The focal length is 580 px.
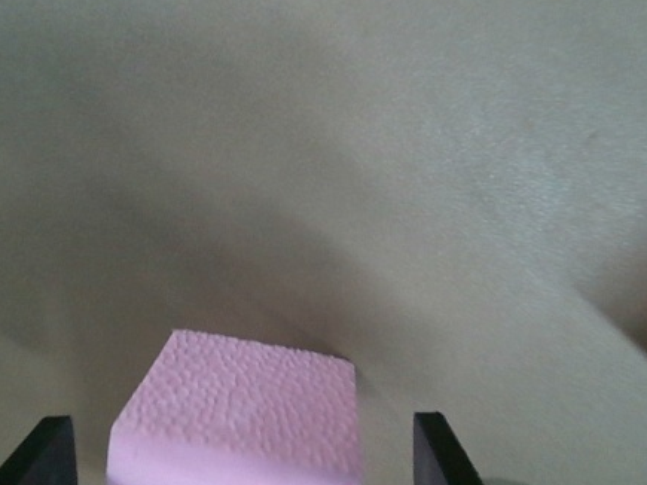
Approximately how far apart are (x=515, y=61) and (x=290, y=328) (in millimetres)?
106

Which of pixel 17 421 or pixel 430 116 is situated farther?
pixel 17 421

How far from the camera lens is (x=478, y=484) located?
12.0 cm

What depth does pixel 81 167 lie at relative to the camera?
0.176 meters

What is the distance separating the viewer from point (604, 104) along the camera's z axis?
172 millimetres

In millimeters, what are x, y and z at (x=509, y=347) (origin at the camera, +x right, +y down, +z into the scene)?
(59, 33, 190)

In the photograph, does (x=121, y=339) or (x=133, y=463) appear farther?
(x=121, y=339)

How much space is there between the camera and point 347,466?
13.4cm

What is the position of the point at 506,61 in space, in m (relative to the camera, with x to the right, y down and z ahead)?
(0.053, -0.053, 0.169)

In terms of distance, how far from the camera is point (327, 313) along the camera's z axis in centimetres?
18.7

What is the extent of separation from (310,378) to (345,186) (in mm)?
58

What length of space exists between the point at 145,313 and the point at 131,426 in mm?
62

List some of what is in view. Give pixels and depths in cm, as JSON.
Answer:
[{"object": "pink block", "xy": [252, 424], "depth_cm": 14.1}]

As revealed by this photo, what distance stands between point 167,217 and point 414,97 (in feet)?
0.278

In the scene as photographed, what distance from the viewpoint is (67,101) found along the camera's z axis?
171 mm

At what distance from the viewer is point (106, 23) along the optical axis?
166mm

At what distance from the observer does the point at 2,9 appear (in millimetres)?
165
